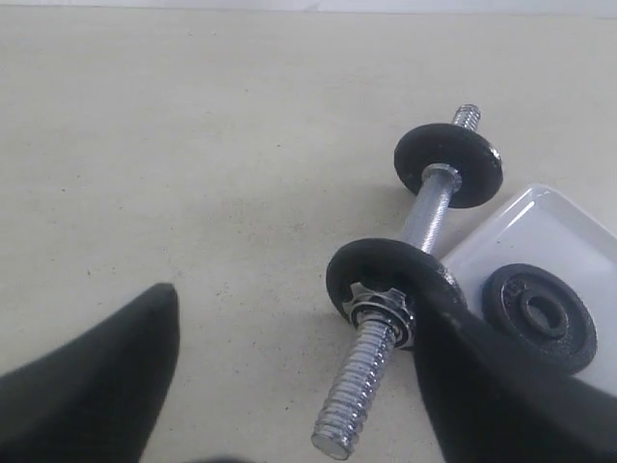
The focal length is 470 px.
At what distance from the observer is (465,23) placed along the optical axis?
0.710 meters

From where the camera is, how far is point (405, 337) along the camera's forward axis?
284 millimetres

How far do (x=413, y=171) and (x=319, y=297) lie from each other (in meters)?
0.141

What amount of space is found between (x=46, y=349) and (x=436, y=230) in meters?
0.265

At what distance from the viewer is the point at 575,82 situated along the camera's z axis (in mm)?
668

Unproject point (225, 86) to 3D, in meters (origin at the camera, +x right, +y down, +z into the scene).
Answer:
(-0.082, -0.124, 0.478)

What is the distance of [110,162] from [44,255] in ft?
0.310

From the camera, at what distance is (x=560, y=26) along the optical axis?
789mm

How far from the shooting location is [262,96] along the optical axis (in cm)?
48.2

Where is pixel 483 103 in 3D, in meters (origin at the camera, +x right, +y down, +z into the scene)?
(0.213, -0.128, 0.575)

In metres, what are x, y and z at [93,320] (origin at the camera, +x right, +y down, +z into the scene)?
(-0.133, 0.069, 0.297)

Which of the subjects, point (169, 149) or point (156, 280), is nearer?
point (156, 280)

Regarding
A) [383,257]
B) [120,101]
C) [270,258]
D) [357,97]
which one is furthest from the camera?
[357,97]

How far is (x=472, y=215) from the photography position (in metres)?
0.445

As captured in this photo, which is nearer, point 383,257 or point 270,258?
point 383,257

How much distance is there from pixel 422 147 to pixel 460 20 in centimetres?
42.7

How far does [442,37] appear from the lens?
2.180 feet

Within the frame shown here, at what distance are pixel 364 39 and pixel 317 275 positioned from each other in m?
0.374

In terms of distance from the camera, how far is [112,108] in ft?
1.384

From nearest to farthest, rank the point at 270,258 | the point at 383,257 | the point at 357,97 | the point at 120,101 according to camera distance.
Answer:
the point at 383,257 → the point at 270,258 → the point at 120,101 → the point at 357,97

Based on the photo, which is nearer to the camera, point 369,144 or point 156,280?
point 156,280

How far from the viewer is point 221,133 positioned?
1.418 feet

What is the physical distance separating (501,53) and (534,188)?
11.07 inches
